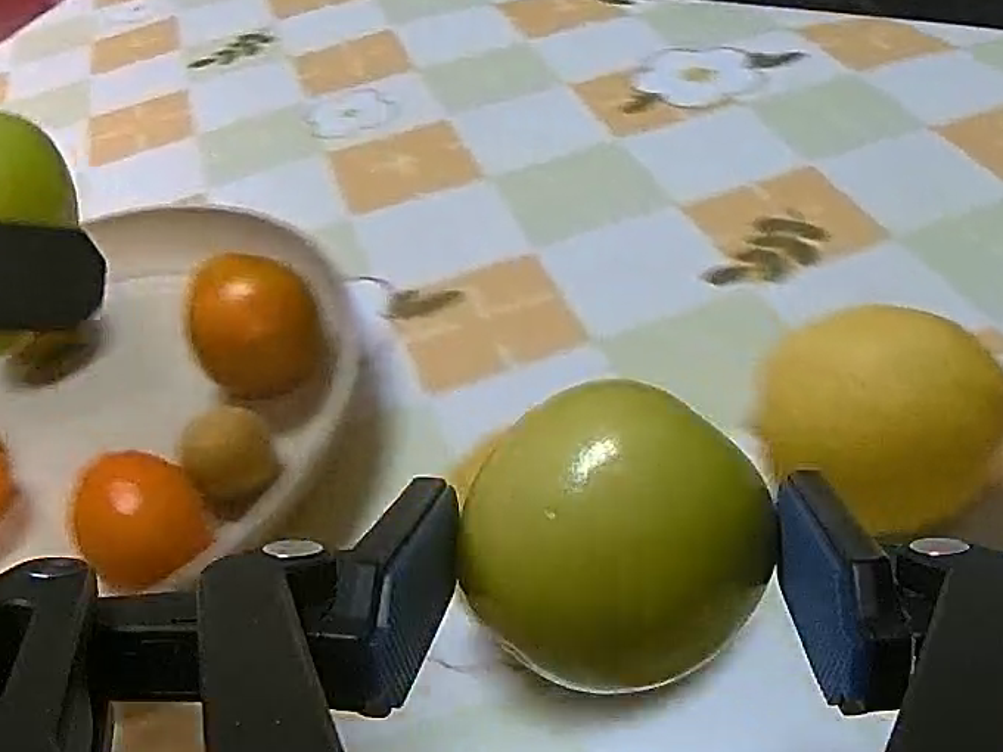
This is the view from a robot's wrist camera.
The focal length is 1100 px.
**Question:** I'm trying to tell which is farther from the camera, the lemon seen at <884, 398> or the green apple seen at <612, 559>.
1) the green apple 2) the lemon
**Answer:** 2)

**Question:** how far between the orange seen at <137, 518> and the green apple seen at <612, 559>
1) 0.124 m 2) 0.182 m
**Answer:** 2)

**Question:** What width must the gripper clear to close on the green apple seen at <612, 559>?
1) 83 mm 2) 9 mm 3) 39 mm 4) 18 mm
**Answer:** 3)

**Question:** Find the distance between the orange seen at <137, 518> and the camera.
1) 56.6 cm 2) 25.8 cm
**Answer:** 2)

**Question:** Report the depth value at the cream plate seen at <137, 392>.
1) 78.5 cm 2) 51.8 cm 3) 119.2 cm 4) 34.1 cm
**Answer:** 4)

